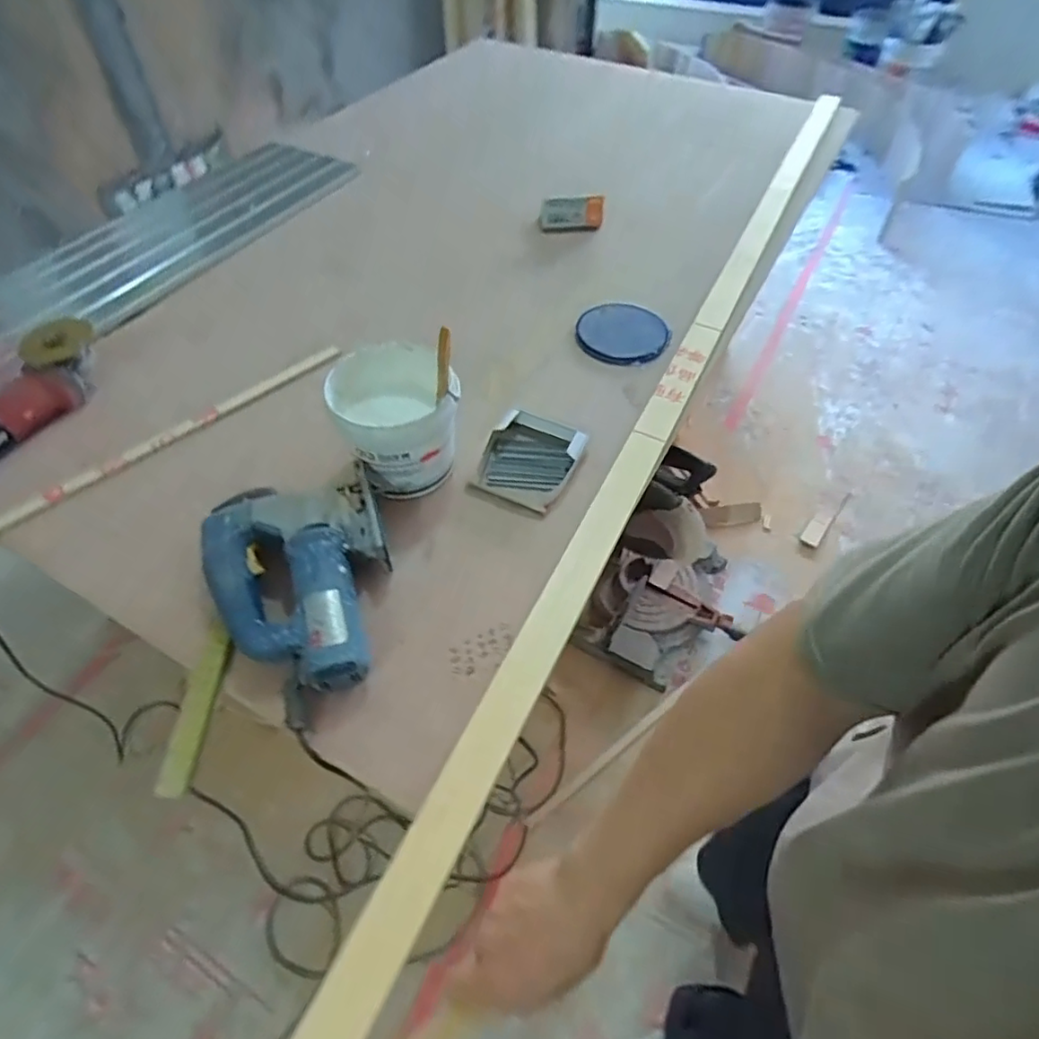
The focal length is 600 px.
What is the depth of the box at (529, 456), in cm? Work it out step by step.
Opposite edges: (486, 443), (572, 477)
True size ≈ 12.9 cm
Size in pixels = sqrt((572 - 486)^2 + (477 - 443)^2) = 92 px
Distance = focal length * true size / size in pixels = 600 * 12.9 / 92 = 84.1 cm
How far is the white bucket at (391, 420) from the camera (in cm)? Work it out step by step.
Opposite edges: (391, 341), (391, 498)
True size ≈ 20.7 cm
Size in pixels = 498 - 341 = 157 px
Distance = focal length * true size / size in pixels = 600 * 20.7 / 157 = 79.1 cm
